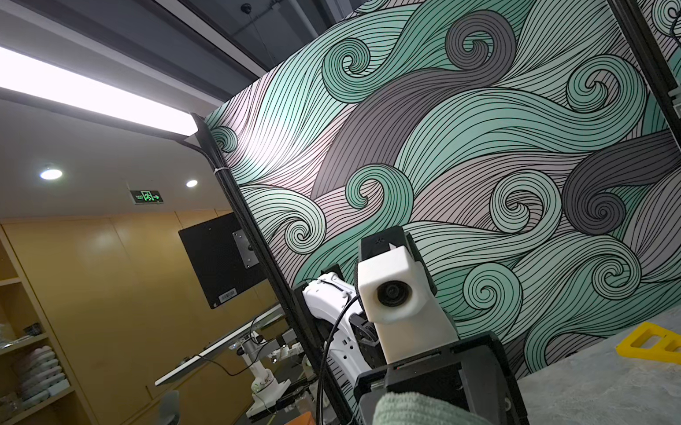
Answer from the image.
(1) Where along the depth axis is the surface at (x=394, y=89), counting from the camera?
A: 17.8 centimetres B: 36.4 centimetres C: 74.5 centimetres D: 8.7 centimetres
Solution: C
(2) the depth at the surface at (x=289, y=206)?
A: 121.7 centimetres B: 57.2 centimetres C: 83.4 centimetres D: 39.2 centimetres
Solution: C
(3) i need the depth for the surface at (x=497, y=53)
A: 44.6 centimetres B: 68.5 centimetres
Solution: B
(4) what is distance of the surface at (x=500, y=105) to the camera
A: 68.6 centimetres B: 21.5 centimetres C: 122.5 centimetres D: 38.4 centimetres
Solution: A
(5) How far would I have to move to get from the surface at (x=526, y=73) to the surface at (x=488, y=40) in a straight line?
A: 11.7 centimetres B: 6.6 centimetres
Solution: A
